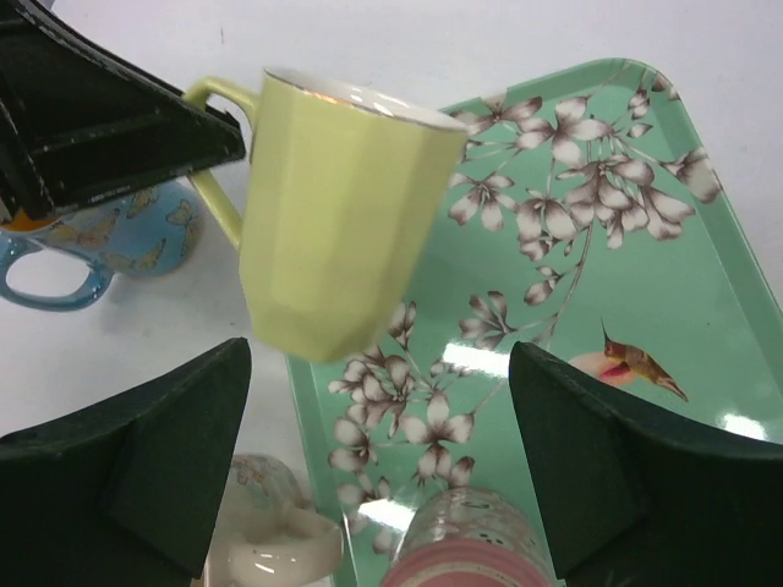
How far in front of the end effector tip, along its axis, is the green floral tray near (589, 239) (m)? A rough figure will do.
0.16
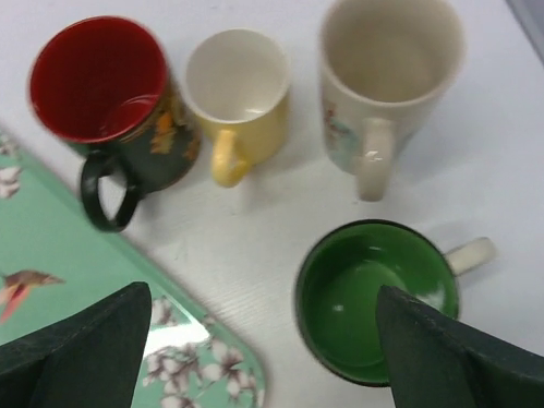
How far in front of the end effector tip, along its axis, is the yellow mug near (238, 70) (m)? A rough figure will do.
0.23
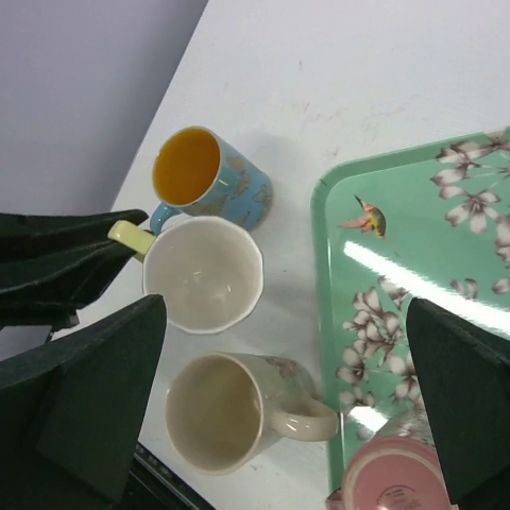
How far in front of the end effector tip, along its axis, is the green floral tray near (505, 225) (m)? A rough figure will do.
0.19
